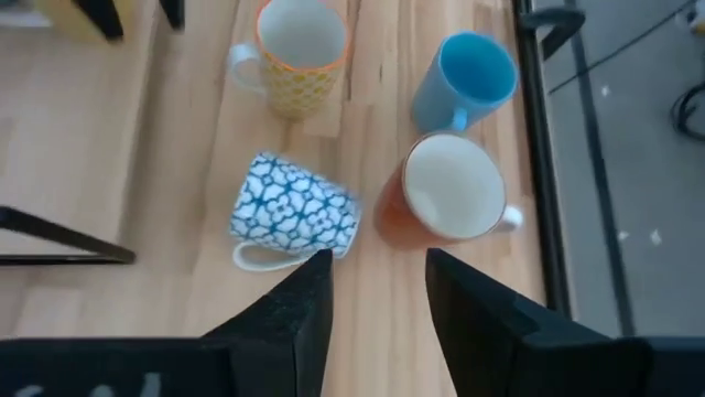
Turned a quarter turn counterclockwise, would the yellow patterned mug at (300, 50) sit above the pale mug at (442, 205) in the picture?
no

After rotating the frame by 180°, which direction from the pale mug at (442, 205), left or right, would you look to find the patterned blue-and-white mug at (297, 214)?
right

